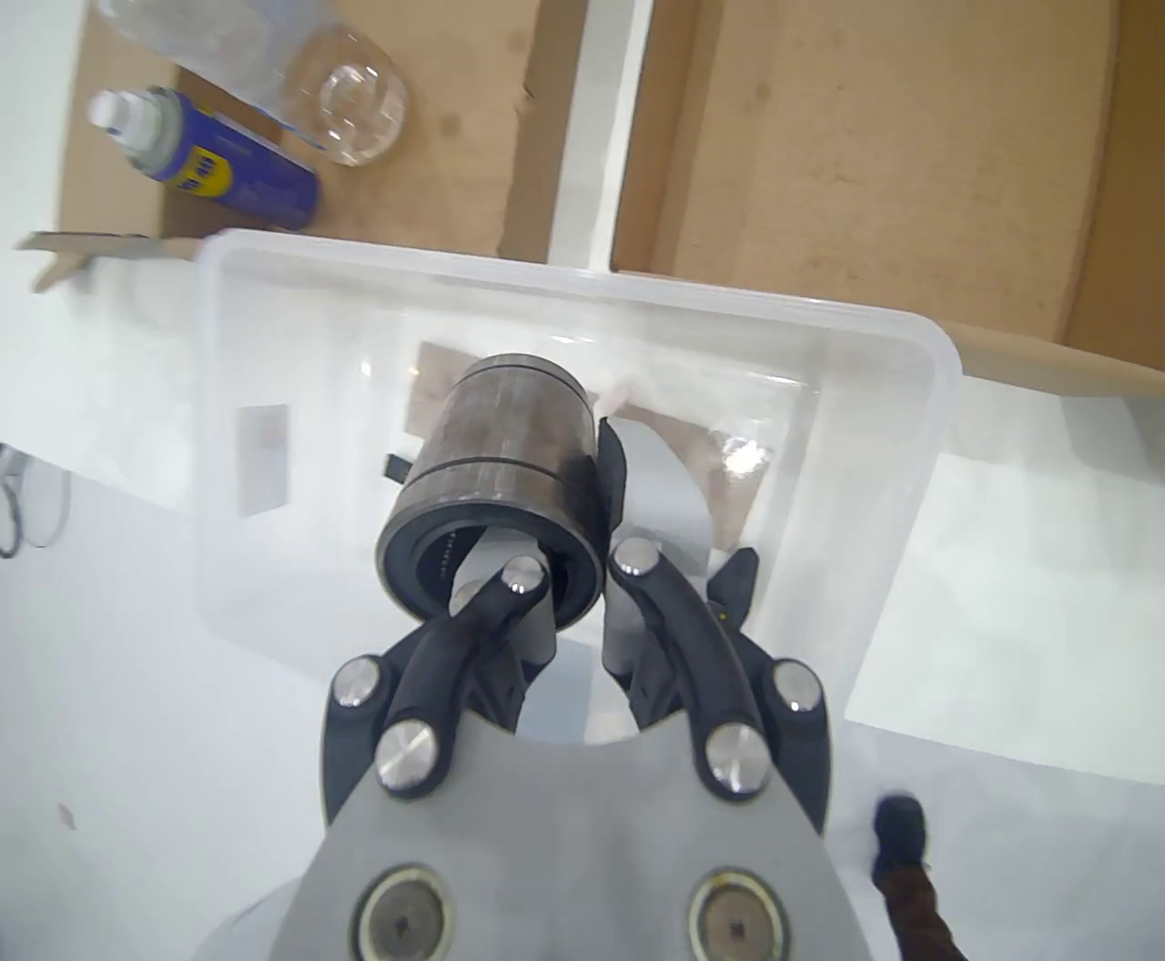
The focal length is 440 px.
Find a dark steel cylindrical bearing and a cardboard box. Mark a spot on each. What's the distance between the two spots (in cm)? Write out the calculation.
Dark steel cylindrical bearing: at (507, 455), depth ≈ 10.5 cm
Cardboard box: at (965, 165), depth ≈ 18.8 cm
Difference across the image ≈ 24.0 cm
Depth difference = 18.8 - 10.5 = 8.3 cm
Straight-line distance = √(difference across the image² + depth difference²) = √(24.0² + 8.3²) = 25.4 cm
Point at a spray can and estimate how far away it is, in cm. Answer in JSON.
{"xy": [179, 145], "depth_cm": 18.6}
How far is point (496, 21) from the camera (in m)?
0.228
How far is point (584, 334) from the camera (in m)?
0.242
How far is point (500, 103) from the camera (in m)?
0.234
